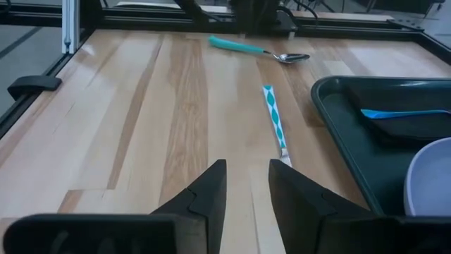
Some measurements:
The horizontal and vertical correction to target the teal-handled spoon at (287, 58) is 4in to the right and 1in up.
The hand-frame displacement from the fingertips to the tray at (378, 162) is 6in to the right, 3in down and 5in forward.
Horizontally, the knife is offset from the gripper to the right.
